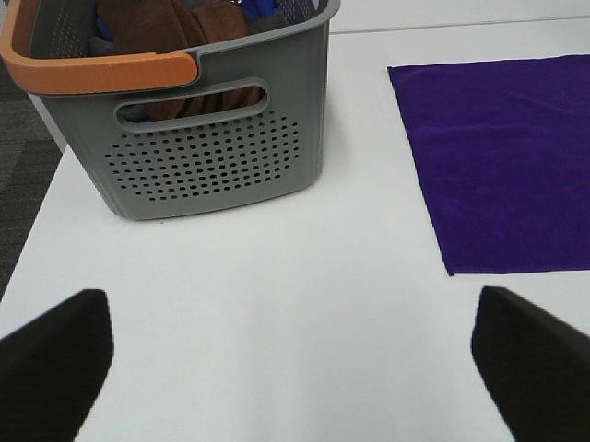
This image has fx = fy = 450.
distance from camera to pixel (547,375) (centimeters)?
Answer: It's roughly 9.2 cm from the lens.
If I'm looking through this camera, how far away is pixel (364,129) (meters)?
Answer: Roughly 0.546 m.
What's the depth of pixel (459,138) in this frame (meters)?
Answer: It's about 0.521 m away.
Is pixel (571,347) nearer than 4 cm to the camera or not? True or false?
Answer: False.
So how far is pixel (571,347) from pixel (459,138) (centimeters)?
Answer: Roughly 46.6 cm in a straight line.
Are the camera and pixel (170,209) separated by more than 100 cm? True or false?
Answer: False.
